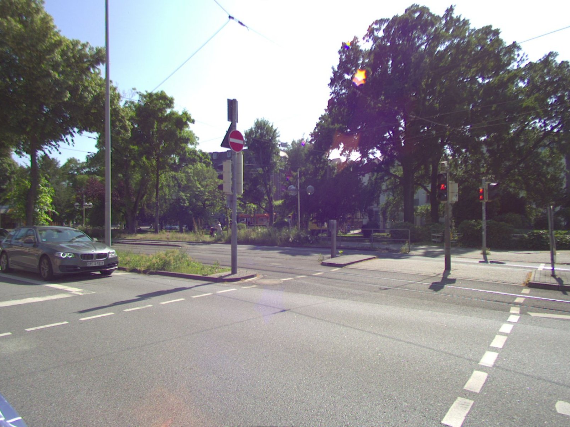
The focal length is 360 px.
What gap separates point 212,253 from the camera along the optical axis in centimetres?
1788

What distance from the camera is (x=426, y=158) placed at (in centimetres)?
3326

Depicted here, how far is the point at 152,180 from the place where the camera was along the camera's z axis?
39.2 m

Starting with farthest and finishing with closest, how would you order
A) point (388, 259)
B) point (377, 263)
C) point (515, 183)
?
point (515, 183), point (388, 259), point (377, 263)

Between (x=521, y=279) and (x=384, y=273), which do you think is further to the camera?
(x=384, y=273)

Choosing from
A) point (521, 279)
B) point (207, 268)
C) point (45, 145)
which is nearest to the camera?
point (521, 279)

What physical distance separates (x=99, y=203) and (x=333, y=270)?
46.1 metres

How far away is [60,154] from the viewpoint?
750 inches

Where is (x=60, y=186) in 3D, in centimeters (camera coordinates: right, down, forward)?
(-3445, -406, 5279)

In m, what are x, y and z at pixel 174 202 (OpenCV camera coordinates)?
(-20.72, -2.08, 65.80)

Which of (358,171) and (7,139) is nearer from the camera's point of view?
(7,139)

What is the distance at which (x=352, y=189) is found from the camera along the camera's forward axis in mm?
29061

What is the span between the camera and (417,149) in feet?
121

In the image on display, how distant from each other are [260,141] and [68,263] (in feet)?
165

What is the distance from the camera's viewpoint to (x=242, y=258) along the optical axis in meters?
14.9

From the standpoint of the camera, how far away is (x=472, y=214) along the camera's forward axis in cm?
2671

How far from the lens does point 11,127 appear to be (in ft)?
58.8

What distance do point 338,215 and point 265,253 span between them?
15742 millimetres

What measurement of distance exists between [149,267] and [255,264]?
362 centimetres

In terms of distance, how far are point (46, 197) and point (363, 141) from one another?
24.8 meters

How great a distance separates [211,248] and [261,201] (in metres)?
33.4

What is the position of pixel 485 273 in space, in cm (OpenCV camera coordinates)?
(524, 154, 962)

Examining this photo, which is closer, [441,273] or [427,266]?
[441,273]
